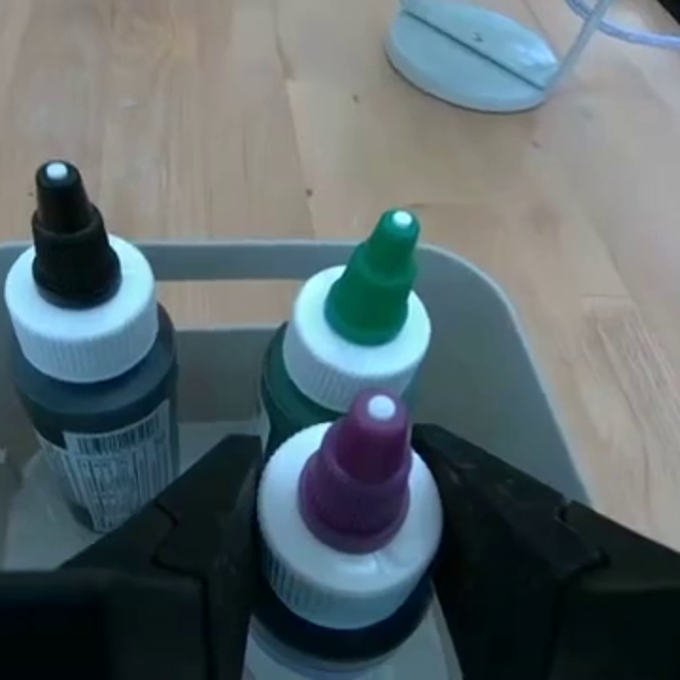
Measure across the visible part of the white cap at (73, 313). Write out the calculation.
Real span: about 2.5 cm
Edges: (11, 322), (155, 302)
Apparent span = sqrt((155 - 11)^2 + (322 - 302)^2) = 145 px
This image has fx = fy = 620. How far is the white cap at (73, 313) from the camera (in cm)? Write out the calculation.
Depth = focal length * real span / apparent span = 620 * 2.5 / 145 = 10.7 cm
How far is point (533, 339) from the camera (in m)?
0.250
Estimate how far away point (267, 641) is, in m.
0.095
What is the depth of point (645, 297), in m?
0.271
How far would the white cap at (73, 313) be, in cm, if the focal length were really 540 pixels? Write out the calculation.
Depth = focal length * real span / apparent span = 540 * 2.5 / 145 = 9.3 cm
